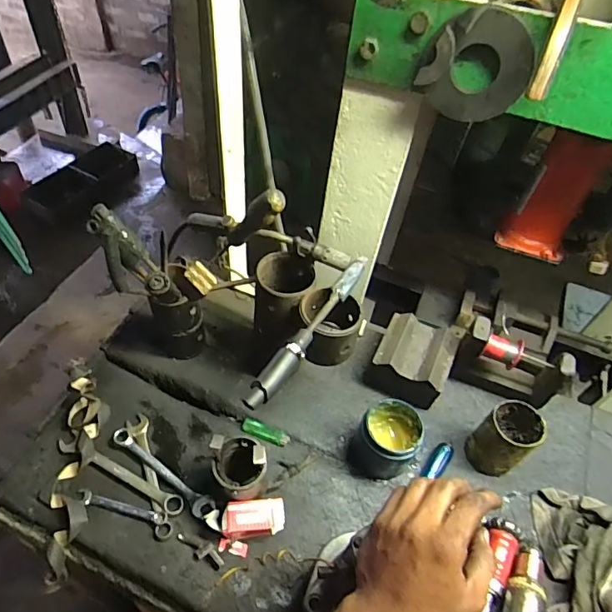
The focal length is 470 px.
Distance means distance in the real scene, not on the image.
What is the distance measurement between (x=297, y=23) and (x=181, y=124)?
30.57 inches

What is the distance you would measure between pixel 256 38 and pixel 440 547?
2697mm

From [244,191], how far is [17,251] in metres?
2.13

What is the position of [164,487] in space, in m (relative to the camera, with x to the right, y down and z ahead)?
(-0.219, 0.281, 0.699)

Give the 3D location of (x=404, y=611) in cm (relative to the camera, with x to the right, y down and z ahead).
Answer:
(7.4, 23.2, 35.1)

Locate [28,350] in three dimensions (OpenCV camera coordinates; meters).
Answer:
(-1.137, 0.181, 1.846)

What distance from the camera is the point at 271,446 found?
29.89 inches

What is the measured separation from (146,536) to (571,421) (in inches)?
29.01

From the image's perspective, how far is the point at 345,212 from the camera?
0.95 meters

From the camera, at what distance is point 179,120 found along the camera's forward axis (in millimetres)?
2498

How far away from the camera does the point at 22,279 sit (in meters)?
2.47

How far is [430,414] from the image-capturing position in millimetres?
837

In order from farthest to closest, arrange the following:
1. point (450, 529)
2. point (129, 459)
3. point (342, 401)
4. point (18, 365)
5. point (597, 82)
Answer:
point (18, 365)
point (342, 401)
point (129, 459)
point (597, 82)
point (450, 529)

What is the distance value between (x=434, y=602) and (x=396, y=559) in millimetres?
38

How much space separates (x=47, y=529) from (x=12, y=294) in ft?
7.03

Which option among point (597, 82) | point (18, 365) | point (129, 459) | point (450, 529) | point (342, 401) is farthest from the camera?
point (18, 365)

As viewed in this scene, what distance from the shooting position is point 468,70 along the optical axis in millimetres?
679

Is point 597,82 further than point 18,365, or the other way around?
point 18,365

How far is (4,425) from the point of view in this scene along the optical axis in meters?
1.61

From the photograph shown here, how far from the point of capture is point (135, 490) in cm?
70.3

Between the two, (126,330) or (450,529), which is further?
(126,330)

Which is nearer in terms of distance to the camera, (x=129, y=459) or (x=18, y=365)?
(x=129, y=459)

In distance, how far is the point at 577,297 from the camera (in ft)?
5.50
